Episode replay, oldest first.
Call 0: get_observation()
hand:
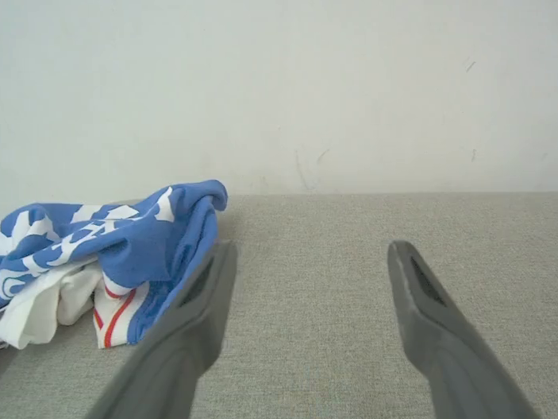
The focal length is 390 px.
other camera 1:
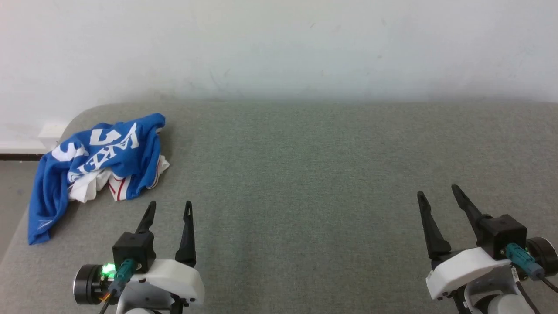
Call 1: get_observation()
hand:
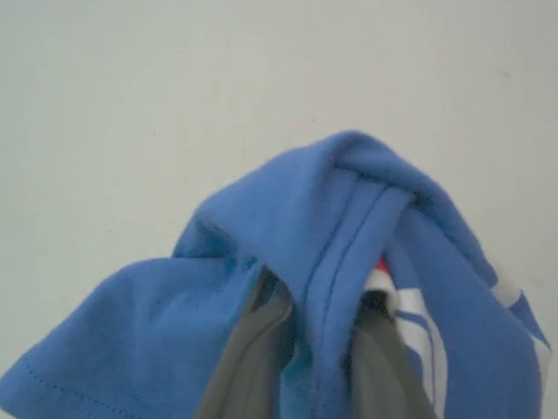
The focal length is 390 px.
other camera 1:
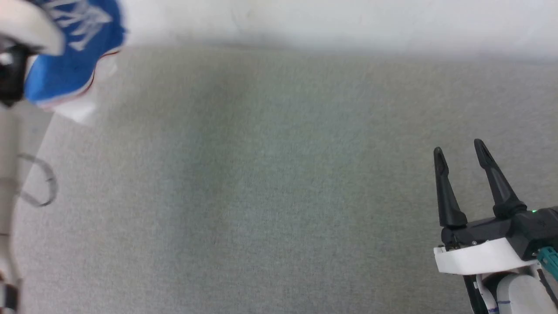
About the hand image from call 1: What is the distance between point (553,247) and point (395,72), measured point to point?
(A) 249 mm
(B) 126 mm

(A)

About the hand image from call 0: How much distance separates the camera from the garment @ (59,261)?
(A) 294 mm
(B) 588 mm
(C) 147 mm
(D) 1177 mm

(A)

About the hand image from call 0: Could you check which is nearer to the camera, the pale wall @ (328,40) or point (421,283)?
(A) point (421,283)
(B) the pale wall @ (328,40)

(A)

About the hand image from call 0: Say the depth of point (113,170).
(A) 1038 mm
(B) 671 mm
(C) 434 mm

(B)

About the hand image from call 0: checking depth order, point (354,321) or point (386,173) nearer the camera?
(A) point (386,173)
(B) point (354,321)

(B)

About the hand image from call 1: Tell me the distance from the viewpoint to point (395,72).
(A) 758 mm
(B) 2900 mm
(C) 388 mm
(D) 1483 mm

(C)

